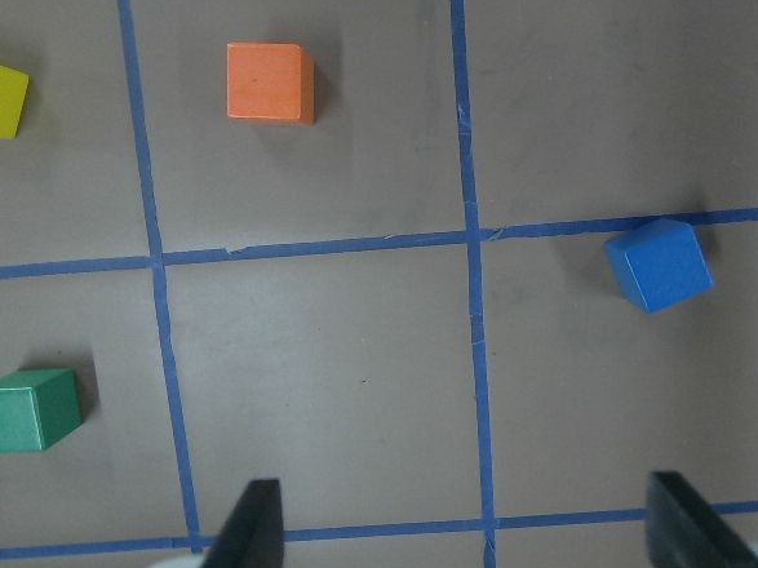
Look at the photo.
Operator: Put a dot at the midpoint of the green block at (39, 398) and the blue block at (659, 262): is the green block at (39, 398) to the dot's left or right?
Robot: Left
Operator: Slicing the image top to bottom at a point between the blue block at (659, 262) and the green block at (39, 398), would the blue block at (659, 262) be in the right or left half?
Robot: Right
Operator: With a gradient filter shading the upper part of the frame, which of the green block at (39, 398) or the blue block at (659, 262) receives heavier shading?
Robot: The blue block
